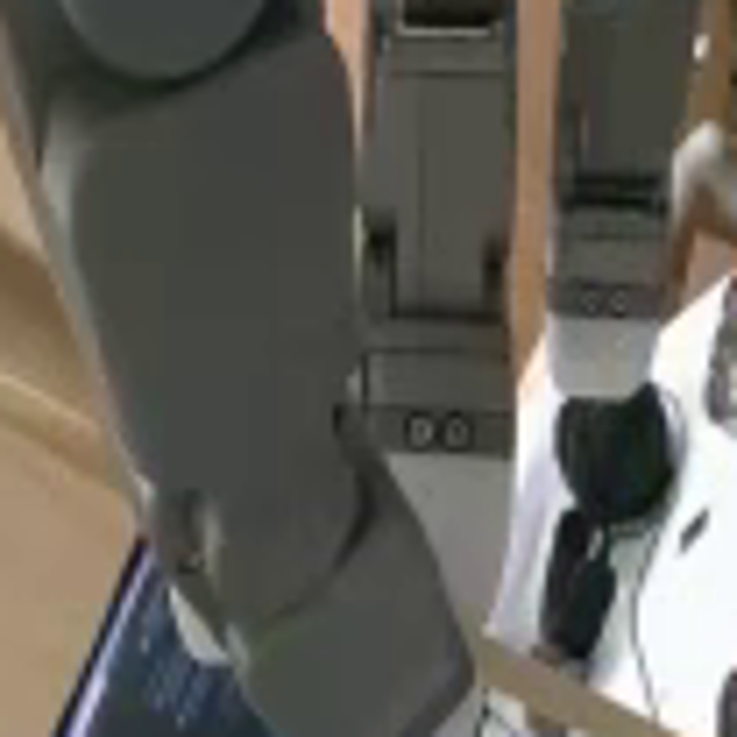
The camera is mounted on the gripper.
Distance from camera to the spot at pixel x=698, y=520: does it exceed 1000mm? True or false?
False.

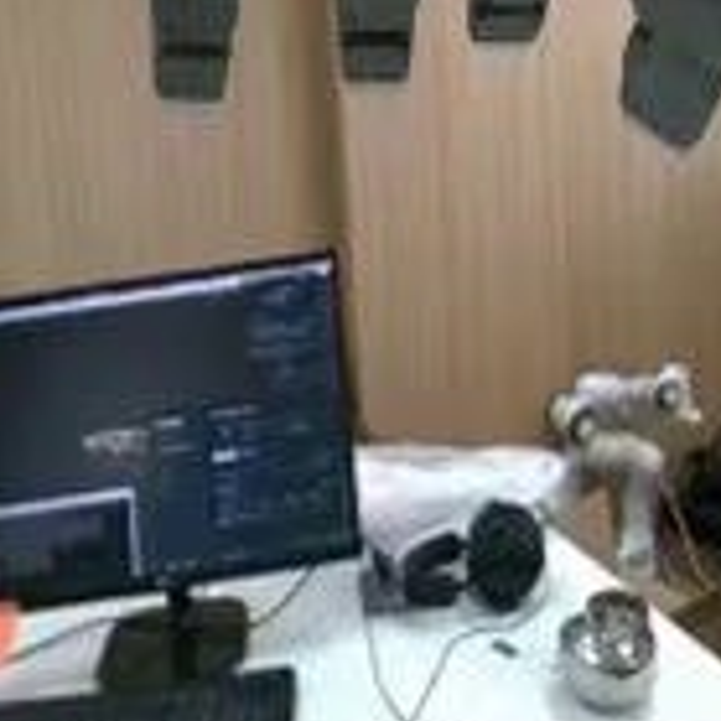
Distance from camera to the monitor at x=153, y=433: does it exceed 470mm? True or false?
True.

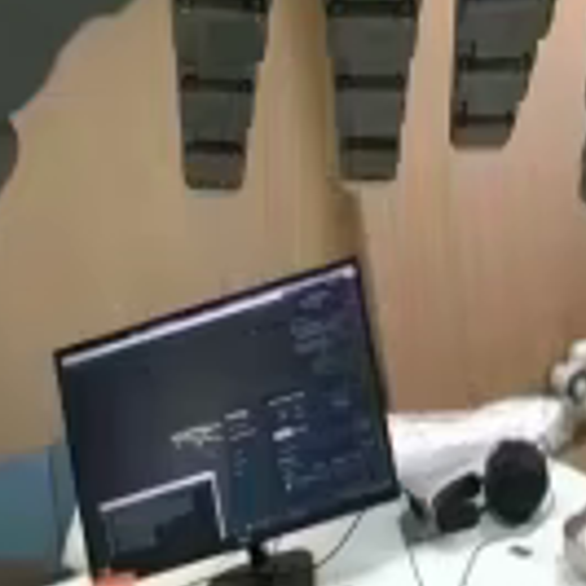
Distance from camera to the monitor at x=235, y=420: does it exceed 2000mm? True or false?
False.

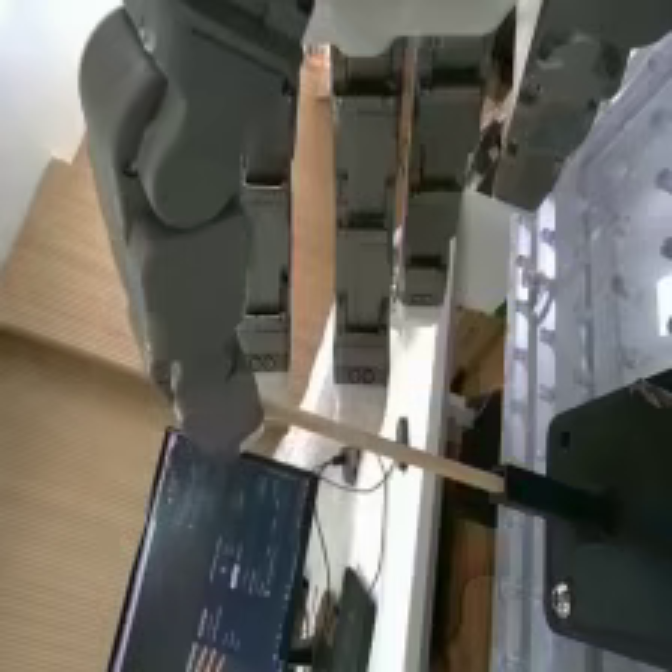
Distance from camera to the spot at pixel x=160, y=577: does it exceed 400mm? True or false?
True.

